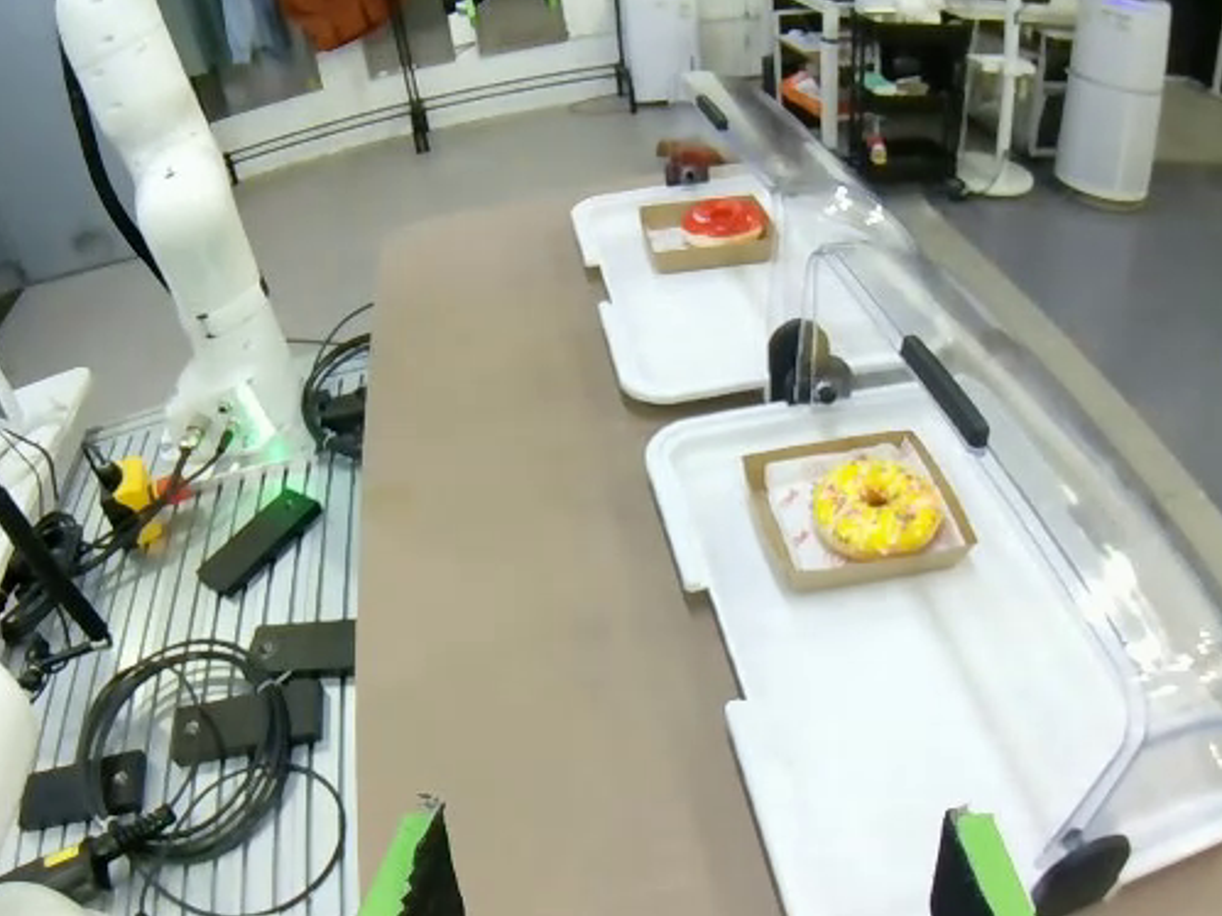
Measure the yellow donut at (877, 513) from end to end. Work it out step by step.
Actual span ≈ 9.3 cm
Opposite edges: (814, 510), (941, 510)
Span in the image = 941 - 814 = 127 px
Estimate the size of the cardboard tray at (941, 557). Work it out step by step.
Actual span ≈ 15.2 cm
Opposite edges: (759, 528), (954, 492)
Span in the image = √((954 - 759)² + (528 - 492)²) = 198 px
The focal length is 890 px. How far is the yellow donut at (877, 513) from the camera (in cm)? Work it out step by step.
Depth = focal length · actual span / span in the image = 890 · 9.3 / 127 = 65.2 cm
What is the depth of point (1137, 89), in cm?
256.1
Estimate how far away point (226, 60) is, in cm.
321.5
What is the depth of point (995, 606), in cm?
59.0
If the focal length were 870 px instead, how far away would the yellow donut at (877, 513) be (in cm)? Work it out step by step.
Depth = focal length · actual span / span in the image = 870 · 9.3 / 127 = 63.7 cm
